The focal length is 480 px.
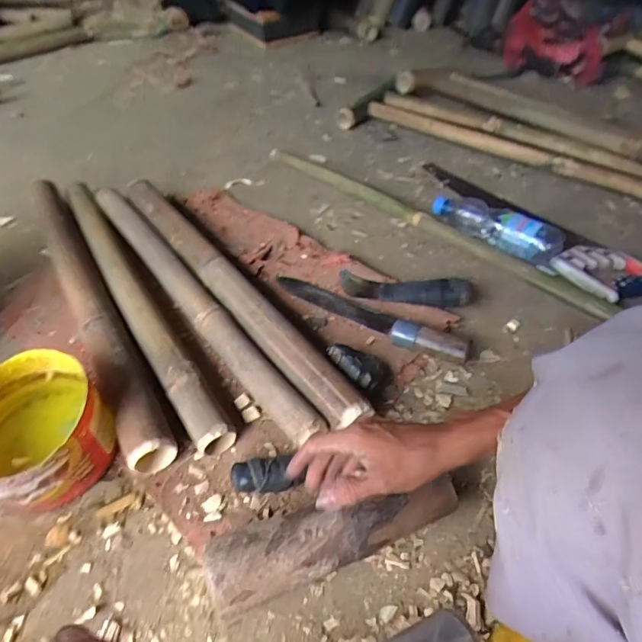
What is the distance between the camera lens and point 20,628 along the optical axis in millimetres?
454

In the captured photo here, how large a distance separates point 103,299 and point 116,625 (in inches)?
16.26

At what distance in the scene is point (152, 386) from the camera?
1.951ft

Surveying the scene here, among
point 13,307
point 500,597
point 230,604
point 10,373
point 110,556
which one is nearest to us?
point 500,597

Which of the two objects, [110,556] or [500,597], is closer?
[500,597]

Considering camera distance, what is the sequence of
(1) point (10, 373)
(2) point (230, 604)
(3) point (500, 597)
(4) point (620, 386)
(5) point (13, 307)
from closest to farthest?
1. (4) point (620, 386)
2. (3) point (500, 597)
3. (2) point (230, 604)
4. (1) point (10, 373)
5. (5) point (13, 307)

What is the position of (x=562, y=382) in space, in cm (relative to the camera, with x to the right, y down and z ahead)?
(9.1, 2.3, 17.9)

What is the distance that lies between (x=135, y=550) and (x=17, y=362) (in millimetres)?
253

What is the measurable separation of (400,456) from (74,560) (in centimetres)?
36.8

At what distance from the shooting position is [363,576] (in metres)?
0.49

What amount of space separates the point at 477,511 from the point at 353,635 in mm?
186

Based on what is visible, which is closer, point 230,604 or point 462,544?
point 230,604

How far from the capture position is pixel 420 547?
0.51m

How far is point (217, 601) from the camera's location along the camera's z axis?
42.5cm

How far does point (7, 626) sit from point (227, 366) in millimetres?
342

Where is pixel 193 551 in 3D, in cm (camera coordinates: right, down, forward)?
(-13.4, 24.1, 49.9)

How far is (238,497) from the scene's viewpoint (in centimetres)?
53.3

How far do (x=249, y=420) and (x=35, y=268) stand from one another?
46.5 cm

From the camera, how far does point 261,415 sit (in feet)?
1.97

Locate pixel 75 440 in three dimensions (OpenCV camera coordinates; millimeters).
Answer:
(-249, 121, 484)

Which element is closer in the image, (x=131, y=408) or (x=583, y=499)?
(x=583, y=499)

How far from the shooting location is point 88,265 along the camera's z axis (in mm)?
742

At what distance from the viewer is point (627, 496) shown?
149 millimetres
